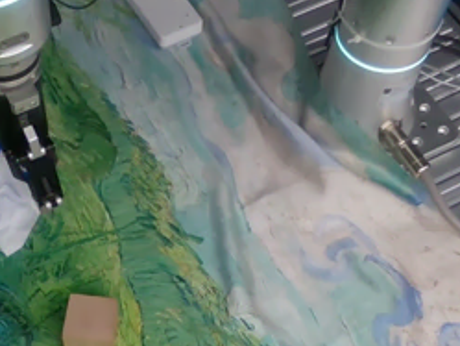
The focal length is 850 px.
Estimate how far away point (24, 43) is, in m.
0.734
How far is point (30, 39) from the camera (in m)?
0.736
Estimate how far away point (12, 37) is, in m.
0.720
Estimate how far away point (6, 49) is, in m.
0.728
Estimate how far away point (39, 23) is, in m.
0.734
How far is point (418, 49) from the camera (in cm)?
105.3
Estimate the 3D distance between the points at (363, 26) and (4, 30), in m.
0.508
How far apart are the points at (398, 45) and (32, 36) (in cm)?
50.6
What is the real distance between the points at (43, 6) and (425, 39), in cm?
53.0
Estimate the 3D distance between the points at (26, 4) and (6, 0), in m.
0.020
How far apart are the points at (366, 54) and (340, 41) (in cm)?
4.6
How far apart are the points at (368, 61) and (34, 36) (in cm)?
50.4
